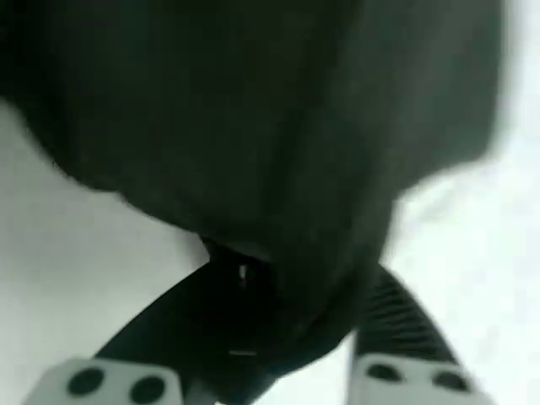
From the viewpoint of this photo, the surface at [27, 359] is 15 cm away.
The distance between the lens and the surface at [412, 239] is 12 cm.
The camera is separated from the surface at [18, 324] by 14 cm.
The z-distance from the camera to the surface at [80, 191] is 12 cm.
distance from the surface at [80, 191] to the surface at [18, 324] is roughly 6 cm
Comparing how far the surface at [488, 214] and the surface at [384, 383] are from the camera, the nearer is the surface at [384, 383].
